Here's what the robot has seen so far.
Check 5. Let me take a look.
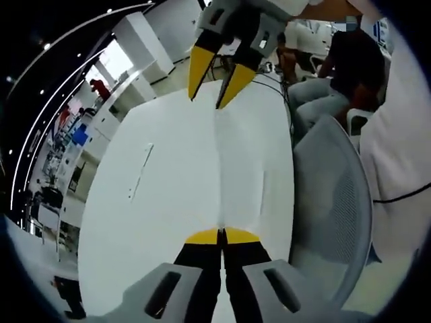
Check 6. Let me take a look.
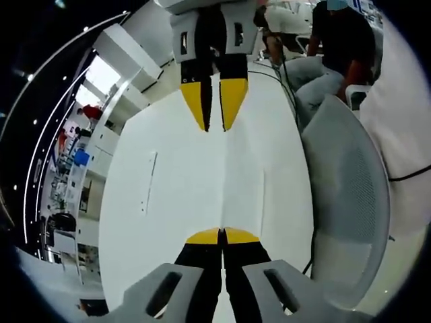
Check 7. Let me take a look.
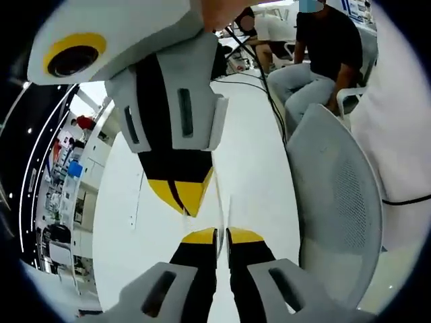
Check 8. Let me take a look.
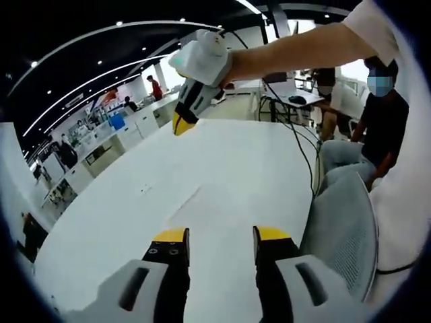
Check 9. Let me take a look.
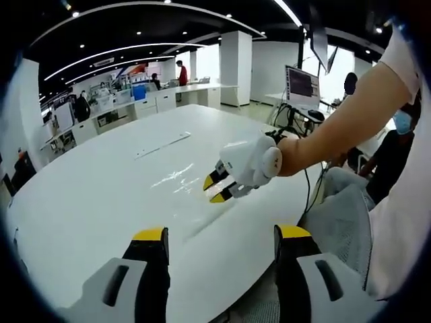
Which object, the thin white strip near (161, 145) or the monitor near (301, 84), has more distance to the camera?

The monitor

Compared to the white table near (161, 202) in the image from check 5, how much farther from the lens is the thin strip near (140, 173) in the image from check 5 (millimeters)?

Approximately 110 mm

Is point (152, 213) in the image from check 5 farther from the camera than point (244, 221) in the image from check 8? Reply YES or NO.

YES

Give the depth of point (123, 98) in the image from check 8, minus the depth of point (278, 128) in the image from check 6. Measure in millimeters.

4614 mm

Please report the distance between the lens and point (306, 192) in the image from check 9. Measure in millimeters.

Approximately 370 mm

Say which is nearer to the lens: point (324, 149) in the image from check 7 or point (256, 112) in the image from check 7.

Point (324, 149) in the image from check 7

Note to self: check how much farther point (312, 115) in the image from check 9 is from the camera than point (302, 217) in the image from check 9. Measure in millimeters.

Approximately 273 mm

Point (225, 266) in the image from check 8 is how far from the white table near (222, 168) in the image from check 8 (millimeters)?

Approximately 363 mm

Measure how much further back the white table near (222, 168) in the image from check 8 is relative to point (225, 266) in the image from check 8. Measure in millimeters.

Approximately 290 mm

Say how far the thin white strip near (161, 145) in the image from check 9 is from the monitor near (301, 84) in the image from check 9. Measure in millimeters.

Approximately 903 mm

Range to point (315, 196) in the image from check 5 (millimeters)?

Approximately 267 mm

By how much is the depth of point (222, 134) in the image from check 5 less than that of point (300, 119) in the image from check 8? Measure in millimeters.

1435 mm

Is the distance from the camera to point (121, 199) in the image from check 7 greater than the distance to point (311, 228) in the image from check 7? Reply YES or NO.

YES

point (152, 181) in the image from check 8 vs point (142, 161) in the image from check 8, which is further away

Point (142, 161) in the image from check 8

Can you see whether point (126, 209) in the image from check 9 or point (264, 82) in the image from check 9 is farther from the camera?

Point (264, 82) in the image from check 9

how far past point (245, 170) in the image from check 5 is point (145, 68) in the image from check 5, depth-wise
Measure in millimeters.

Approximately 2097 mm

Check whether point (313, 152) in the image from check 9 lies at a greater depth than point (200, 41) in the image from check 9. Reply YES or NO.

NO

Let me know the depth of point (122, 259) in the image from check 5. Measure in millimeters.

Approximately 372 mm

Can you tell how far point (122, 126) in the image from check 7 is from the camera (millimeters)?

Approximately 83 mm

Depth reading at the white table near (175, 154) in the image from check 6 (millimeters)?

Approximately 552 mm

